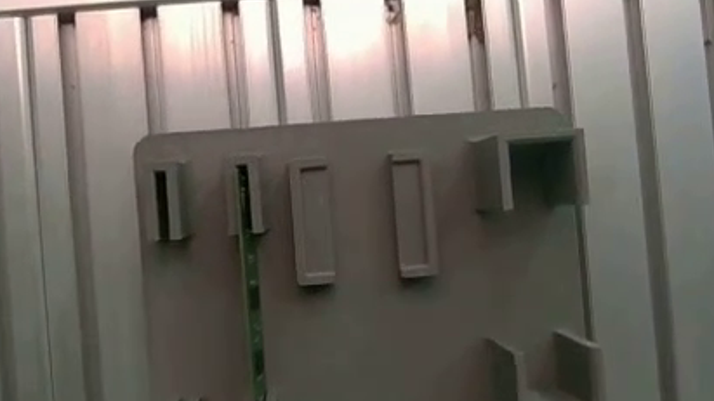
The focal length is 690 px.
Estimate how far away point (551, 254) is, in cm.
33.0
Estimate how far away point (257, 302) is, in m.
0.32
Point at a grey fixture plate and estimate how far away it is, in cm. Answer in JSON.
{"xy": [423, 282], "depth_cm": 32.7}
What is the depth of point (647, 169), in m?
0.34
